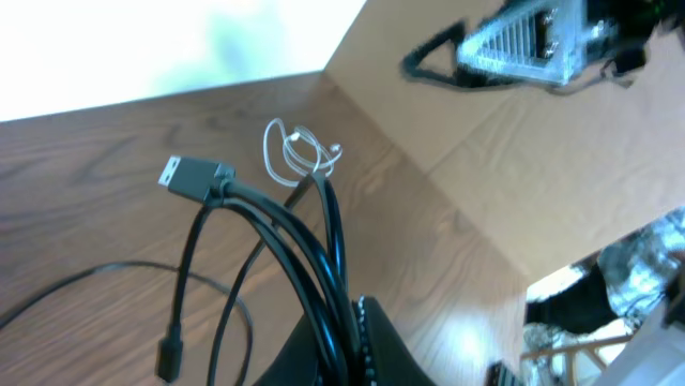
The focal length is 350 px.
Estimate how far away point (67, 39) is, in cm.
39.4
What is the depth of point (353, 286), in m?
0.564
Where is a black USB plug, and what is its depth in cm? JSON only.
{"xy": [194, 176], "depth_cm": 12.1}
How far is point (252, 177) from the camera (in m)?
0.583
